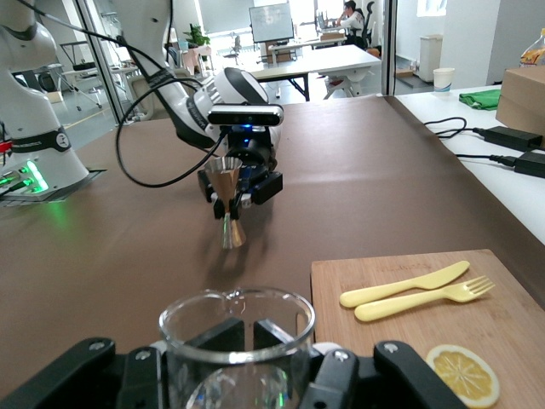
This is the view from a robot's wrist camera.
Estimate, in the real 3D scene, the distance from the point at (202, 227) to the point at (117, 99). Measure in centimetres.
113.3
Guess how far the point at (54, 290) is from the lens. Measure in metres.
0.499
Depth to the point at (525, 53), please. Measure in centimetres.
102.2
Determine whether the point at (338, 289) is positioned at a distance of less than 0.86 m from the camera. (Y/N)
Y
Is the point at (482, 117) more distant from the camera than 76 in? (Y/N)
N
